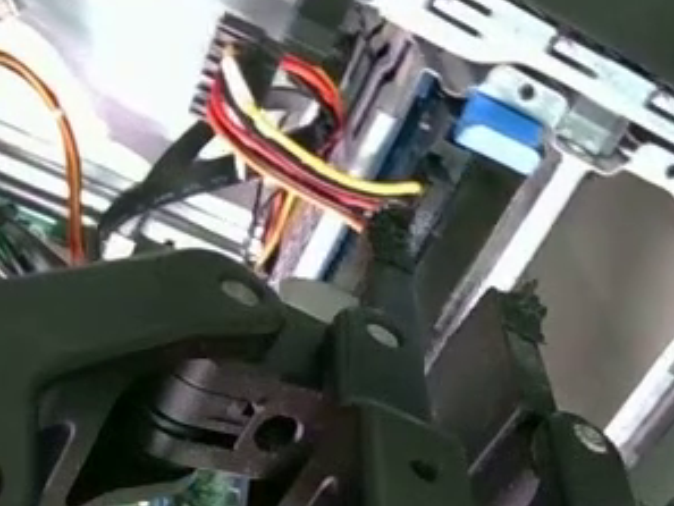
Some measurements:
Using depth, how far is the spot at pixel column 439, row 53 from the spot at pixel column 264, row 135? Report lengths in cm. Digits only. 4.0
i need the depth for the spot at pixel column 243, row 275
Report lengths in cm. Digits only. 11.4
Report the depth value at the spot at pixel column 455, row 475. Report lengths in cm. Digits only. 9.0
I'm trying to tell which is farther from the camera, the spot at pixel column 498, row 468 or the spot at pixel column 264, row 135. spot at pixel column 264, row 135
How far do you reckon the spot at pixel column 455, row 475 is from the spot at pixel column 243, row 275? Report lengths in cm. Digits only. 3.9
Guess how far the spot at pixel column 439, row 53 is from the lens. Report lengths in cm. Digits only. 19.5
